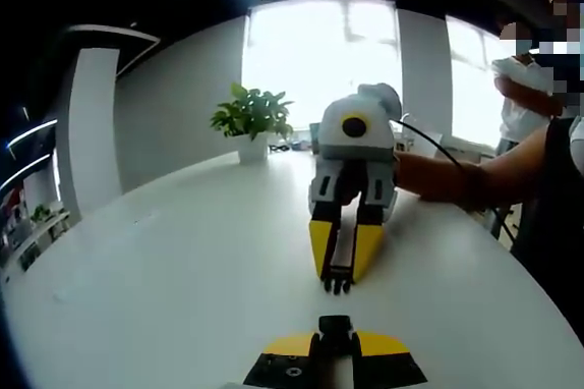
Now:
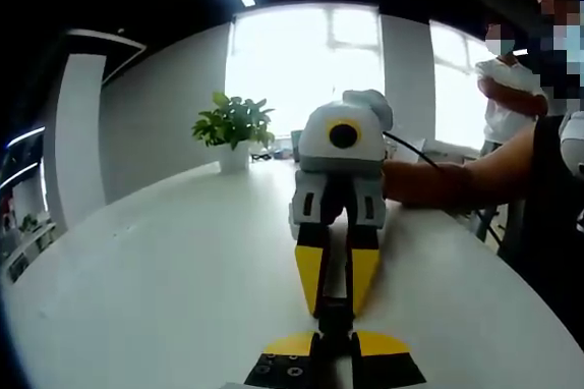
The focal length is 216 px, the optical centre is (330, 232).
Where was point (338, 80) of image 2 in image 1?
[355, 74]
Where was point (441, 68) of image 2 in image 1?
[457, 64]
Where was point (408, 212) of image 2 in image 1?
[424, 204]
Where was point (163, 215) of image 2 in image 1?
[182, 203]
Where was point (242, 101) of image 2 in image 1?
[261, 93]
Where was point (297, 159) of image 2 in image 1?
[316, 150]
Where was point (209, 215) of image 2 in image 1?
[228, 203]
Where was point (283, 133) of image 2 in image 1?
[301, 125]
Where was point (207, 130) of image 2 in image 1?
[225, 122]
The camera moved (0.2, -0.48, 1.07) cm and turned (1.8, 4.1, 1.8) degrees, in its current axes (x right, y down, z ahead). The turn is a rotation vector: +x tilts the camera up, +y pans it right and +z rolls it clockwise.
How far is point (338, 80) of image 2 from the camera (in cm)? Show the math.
In image 1: (355, 74)
Lens distortion: too large to triangulate
Estimated depth ≈ 191.2 cm
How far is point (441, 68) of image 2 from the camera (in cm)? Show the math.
In image 1: (457, 64)
Lens distortion: too large to triangulate
Estimated depth ≈ 177.9 cm
